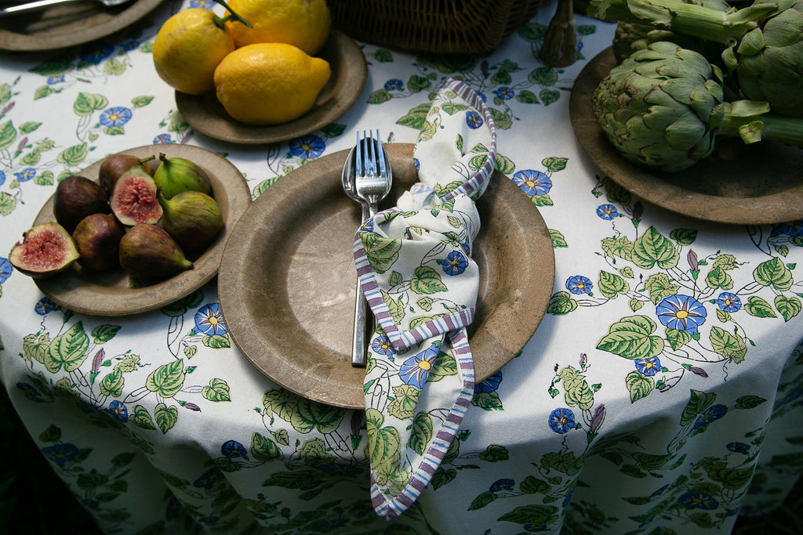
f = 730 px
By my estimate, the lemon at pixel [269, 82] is 0.661 m from the camera.
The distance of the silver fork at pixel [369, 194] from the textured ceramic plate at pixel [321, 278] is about 0.083 m.
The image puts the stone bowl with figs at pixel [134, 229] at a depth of 0.579 m.
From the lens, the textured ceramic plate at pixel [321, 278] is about 0.606 m away.
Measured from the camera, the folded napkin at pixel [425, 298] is 0.526 m away.
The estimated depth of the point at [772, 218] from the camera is 0.582 m.
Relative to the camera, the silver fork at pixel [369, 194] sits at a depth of 0.621 m.
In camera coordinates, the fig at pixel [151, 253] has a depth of 0.573 m.
